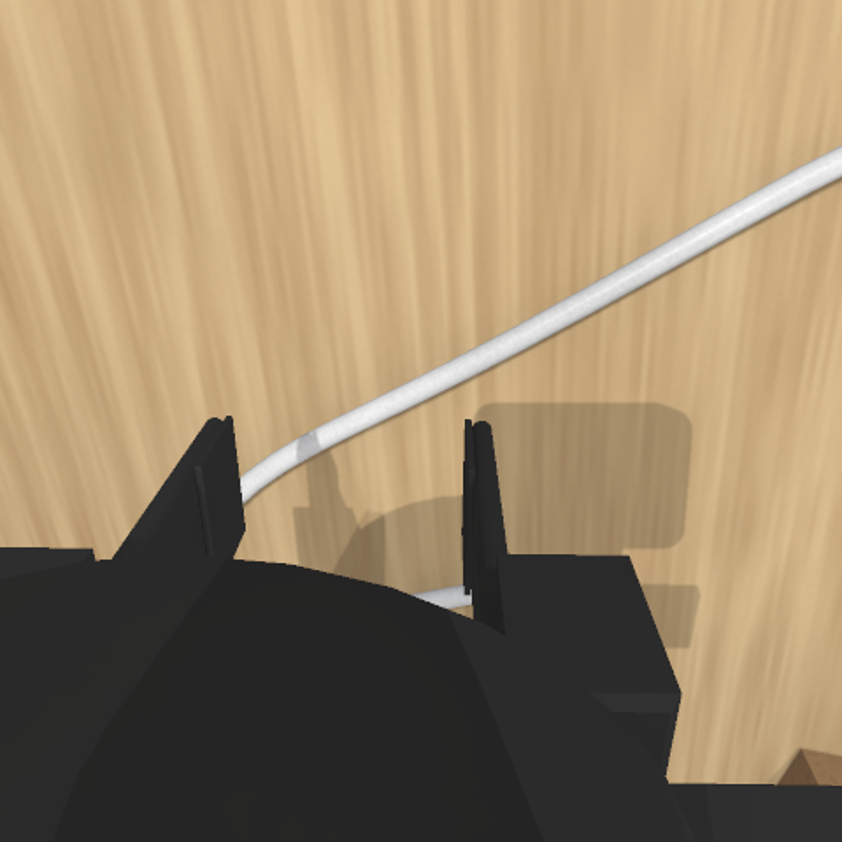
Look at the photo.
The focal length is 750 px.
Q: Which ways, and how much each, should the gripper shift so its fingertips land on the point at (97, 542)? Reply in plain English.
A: About 68 millimeters to the left, 42 millimeters down and 43 millimeters forward.
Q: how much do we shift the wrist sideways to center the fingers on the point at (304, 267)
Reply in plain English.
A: 13 millimeters to the left, roughly.
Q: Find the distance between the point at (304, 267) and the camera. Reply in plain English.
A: Roughly 146 millimeters.
